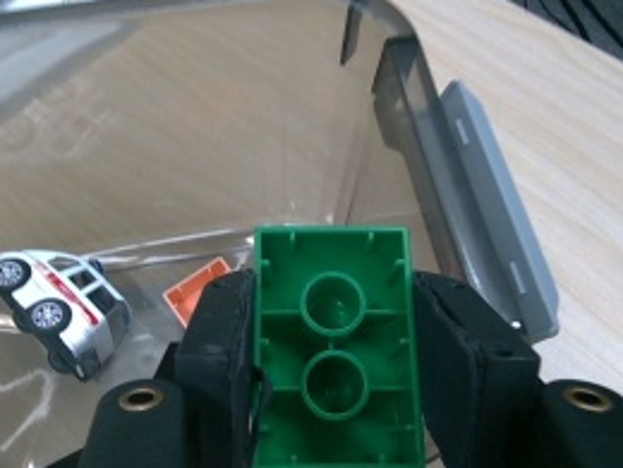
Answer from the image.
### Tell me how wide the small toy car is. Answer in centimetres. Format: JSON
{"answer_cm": 3.8}

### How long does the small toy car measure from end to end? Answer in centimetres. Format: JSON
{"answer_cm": 5.8}

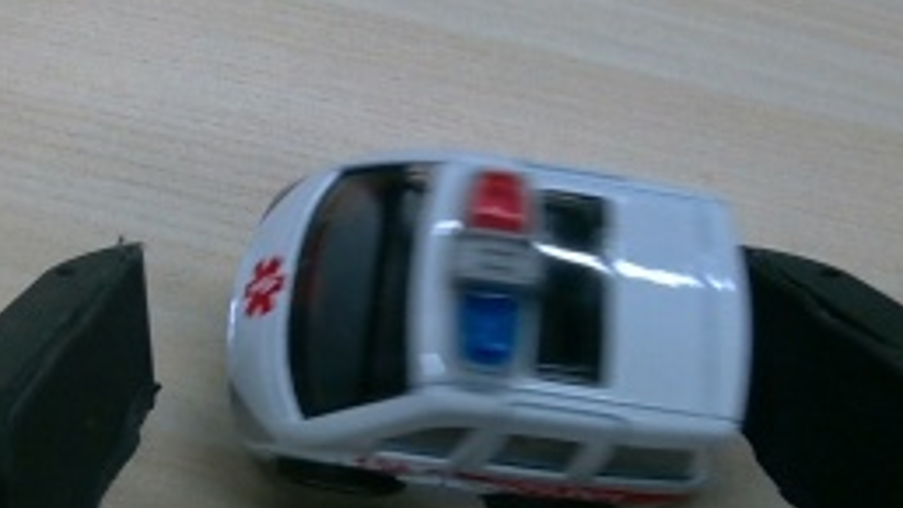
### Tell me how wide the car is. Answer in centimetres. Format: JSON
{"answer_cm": 4.0}

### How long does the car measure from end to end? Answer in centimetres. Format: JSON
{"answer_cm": 5.8}

